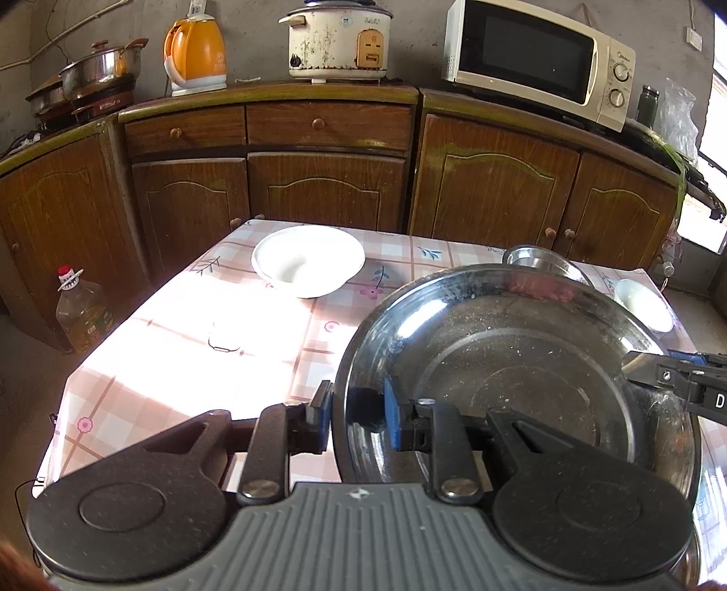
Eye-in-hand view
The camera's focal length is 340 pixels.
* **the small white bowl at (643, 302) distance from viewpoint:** 454 millimetres
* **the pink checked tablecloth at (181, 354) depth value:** 362 millimetres
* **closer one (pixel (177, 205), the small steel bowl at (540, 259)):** the small steel bowl at (540, 259)
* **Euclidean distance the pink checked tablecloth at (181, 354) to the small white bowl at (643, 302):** 729 millimetres
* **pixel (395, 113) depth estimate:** 624 millimetres
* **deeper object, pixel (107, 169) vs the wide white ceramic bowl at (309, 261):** pixel (107, 169)
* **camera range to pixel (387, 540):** 47 millimetres
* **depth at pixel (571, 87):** 558 millimetres
